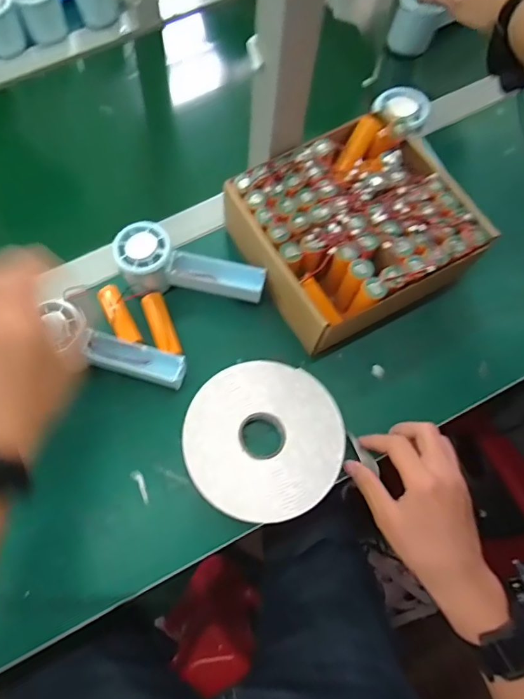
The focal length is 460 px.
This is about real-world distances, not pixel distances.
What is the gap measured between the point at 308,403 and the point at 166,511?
16.4 cm

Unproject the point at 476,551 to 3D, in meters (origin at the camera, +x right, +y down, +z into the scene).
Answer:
(0.165, 0.159, 0.377)

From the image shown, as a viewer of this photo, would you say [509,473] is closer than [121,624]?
No

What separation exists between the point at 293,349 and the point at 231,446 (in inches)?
4.82

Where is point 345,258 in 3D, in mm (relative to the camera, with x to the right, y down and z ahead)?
(74, -83, 432)

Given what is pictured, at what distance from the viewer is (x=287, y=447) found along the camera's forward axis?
42.0 cm

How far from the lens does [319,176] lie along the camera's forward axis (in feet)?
1.52

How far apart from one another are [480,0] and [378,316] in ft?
1.21

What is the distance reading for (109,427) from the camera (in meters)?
0.42

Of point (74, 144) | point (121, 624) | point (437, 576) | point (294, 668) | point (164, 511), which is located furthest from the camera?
point (74, 144)

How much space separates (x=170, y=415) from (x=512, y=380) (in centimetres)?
34.3

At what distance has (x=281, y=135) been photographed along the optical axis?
1.469 ft

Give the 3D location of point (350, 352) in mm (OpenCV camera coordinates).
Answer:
(85, 4, 471)

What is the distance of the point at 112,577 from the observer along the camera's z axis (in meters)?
0.38

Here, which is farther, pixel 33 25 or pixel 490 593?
pixel 33 25

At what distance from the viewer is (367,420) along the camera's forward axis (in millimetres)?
453

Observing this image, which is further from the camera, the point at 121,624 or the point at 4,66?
the point at 4,66

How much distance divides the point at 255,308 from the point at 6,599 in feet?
1.16

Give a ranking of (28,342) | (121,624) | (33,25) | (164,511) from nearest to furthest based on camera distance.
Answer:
(28,342) < (164,511) < (121,624) < (33,25)

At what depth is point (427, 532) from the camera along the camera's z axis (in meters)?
0.37

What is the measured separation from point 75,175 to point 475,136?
0.81 meters

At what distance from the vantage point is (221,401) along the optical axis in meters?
0.42

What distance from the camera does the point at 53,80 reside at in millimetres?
866
